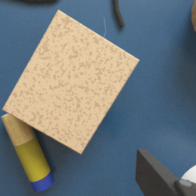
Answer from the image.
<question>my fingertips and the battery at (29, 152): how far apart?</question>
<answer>31 mm</answer>
